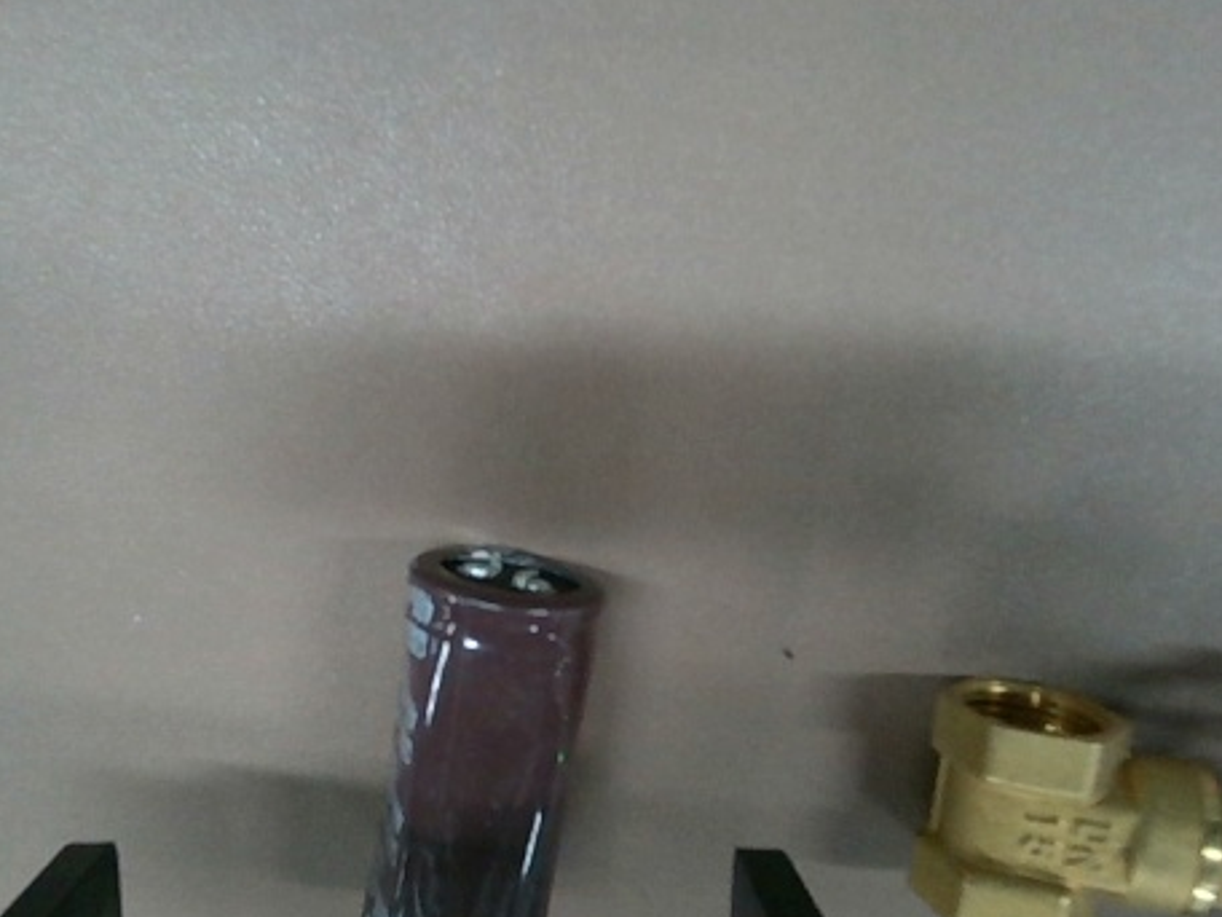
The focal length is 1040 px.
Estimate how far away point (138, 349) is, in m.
0.17
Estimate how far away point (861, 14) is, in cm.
15.2
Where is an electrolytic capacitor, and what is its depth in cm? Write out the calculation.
Pixel: (478, 765)
Opposite edges: (395, 753), (570, 784)
Size in pixels = √((570 − 395)² + (784 − 753)²) = 178 px
Actual size ≈ 2.7 cm
Depth = focal length × actual size ÷ size in pixels = 1040 × 2.7 ÷ 178 = 15.8 cm
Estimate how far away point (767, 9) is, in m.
0.15
